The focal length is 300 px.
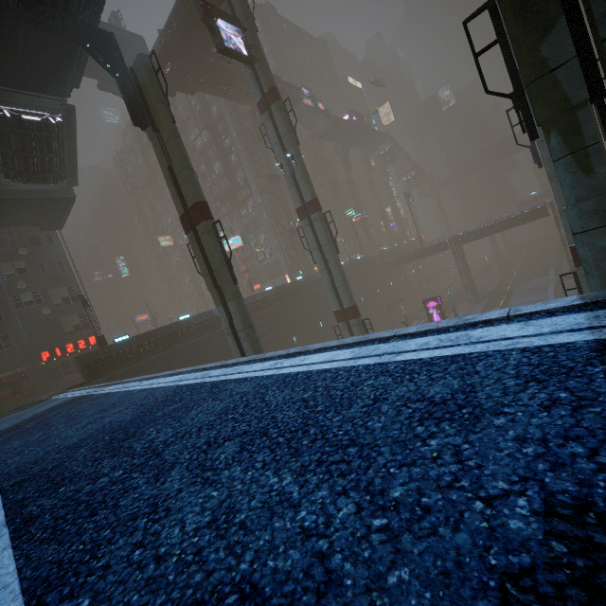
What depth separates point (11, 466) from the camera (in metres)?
4.62

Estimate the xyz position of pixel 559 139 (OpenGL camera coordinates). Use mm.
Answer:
(5802, 3700, -6863)

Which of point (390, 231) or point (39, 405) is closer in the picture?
point (39, 405)

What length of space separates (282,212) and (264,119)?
77.2 ft

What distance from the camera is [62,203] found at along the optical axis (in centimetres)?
2345

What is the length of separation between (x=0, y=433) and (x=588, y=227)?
1741 cm

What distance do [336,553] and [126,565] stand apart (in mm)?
1155

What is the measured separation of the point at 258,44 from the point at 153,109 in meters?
12.8

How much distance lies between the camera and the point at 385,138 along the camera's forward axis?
233 ft

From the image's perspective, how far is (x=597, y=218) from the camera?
6.79 m

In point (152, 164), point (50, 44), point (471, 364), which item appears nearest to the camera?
point (471, 364)

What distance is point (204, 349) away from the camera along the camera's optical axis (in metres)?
28.3

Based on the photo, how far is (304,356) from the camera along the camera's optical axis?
475 cm

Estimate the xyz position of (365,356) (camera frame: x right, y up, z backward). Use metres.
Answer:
(0.72, -0.62, -3.49)

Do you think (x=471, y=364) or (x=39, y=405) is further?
(x=39, y=405)

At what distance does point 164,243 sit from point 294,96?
46254 millimetres

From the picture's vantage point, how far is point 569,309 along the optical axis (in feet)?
8.90

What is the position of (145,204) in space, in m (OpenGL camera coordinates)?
(-38.80, 24.35, -74.56)

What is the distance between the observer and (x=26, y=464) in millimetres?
4387

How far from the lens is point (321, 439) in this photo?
2051 millimetres

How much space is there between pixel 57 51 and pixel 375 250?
58.6 metres

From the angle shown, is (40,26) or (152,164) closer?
(40,26)

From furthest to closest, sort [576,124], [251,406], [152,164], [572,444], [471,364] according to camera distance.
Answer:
[152,164] > [576,124] > [251,406] > [471,364] > [572,444]
